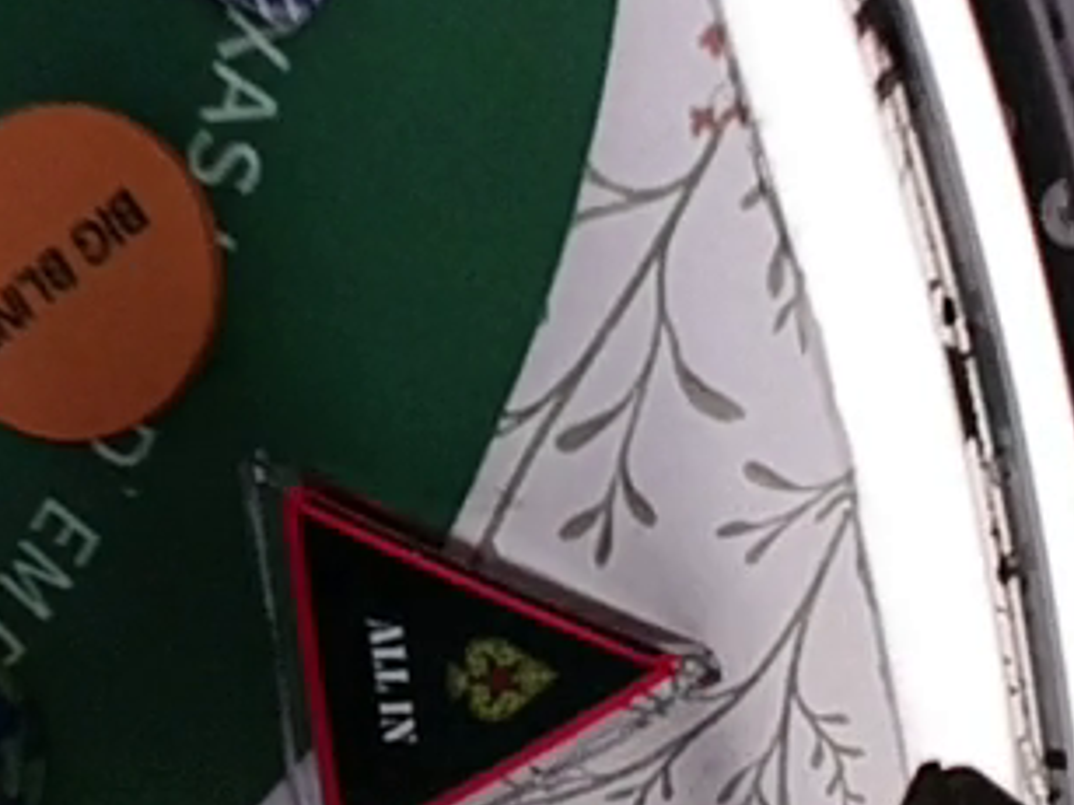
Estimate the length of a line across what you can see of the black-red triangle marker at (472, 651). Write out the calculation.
Physical size ≈ 4.5 cm
Endpoints: (301, 676), (623, 630)
Size in the image = √((623 - 301)² + (676 - 630)²) = 325 px
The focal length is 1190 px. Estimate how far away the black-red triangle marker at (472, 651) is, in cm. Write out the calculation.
Depth = focal length · physical size / size in the image = 1190 · 4.5 / 325 = 16.5 cm
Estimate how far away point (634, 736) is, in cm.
15.6
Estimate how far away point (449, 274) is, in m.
0.16
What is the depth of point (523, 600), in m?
0.15
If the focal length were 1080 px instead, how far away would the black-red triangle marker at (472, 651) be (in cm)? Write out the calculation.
Depth = focal length · physical size / size in the image = 1080 · 4.5 / 325 = 15.0 cm
